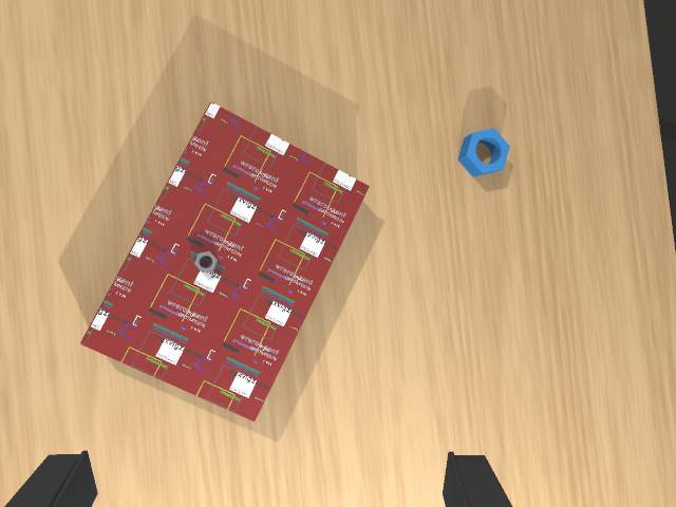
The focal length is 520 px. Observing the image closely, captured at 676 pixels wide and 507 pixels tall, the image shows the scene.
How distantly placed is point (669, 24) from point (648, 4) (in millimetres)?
73

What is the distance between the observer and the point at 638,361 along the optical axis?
434 millimetres

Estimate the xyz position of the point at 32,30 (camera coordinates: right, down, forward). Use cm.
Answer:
(-21.3, -15.6, 36.2)

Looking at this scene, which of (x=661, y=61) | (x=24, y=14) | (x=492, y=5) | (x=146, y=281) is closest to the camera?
(x=146, y=281)

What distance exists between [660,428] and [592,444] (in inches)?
2.55

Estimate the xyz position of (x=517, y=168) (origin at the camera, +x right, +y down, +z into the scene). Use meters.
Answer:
(0.145, -0.069, 0.422)

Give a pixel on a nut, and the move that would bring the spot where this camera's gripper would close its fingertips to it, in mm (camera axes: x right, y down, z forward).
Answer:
[199,264], offset (-78, -34, 241)

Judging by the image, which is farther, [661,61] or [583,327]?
[661,61]

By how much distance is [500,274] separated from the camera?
1.364ft

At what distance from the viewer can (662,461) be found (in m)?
0.43

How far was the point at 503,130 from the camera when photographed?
421 mm

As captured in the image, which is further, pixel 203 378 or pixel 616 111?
pixel 616 111

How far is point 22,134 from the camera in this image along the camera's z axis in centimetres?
35.8

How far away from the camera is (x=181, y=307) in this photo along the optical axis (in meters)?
0.34

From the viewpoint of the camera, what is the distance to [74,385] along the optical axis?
1.173 ft

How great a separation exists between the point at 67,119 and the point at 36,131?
22mm

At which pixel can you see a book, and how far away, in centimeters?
(256, 277), 35.2 centimeters

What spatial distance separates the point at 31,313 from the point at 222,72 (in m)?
0.22

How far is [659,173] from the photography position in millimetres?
445
